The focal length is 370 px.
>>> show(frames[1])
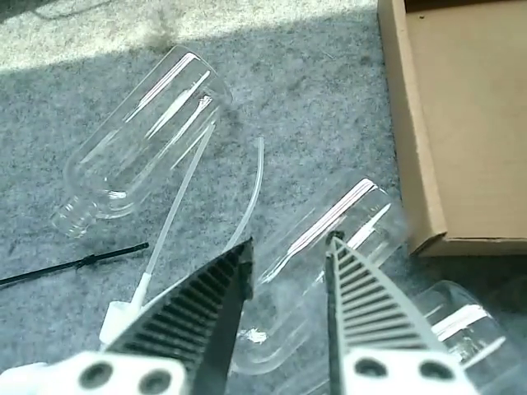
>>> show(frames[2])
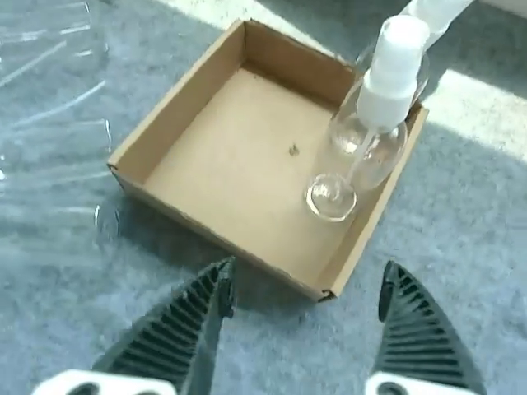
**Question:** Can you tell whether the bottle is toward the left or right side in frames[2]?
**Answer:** right

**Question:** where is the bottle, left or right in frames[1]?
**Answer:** left

